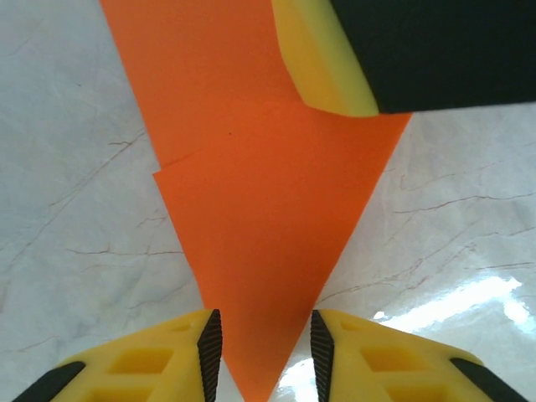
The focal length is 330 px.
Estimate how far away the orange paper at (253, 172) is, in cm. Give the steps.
Actual size ≈ 8.6 cm
Opposite edges: (167, 206), (402, 115)
Size in the image = √((402 - 167)² + (206 - 115)²) = 252 px
Distance = focal length · actual size / size in the image = 330 · 8.6 / 252 = 11.3 cm
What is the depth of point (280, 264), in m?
0.11
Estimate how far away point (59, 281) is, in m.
0.12
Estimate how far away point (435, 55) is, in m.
0.04
